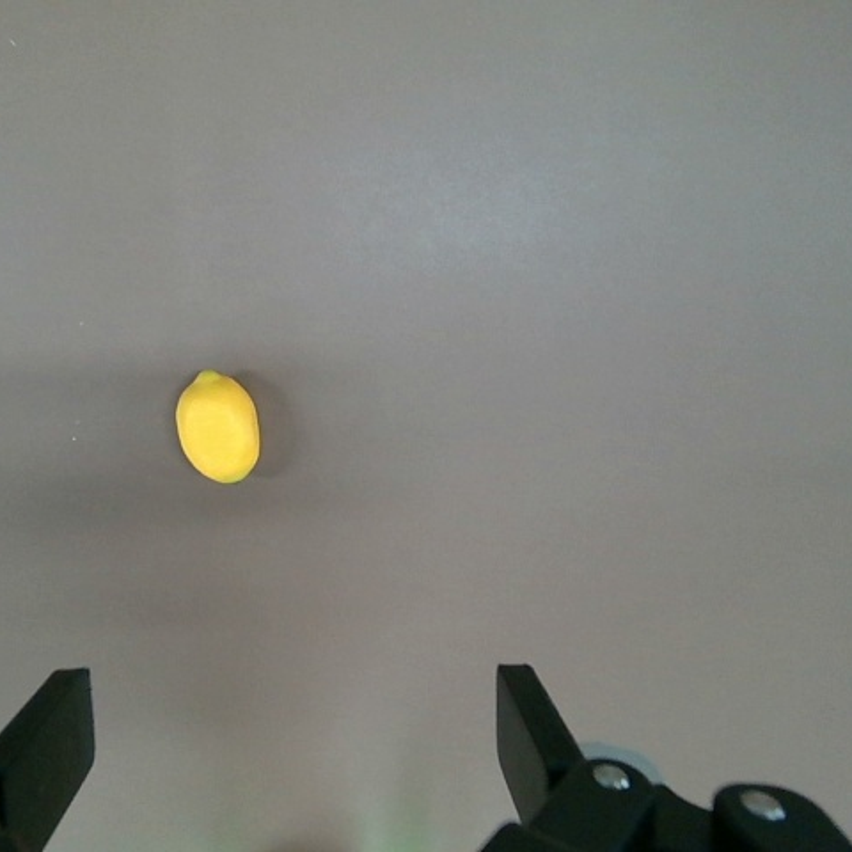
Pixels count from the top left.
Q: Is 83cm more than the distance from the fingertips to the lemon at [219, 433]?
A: yes
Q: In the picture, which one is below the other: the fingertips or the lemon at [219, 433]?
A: the fingertips
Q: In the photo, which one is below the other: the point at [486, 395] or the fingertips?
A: the fingertips
